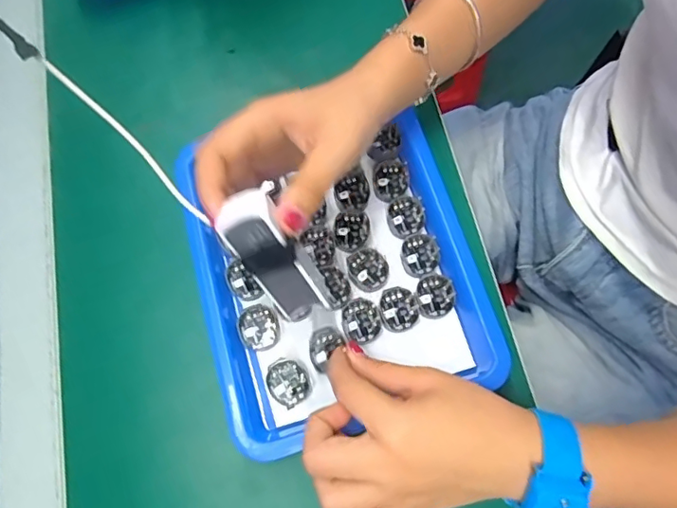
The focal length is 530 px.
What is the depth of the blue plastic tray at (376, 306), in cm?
35.8
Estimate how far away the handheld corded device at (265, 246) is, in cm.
28.2
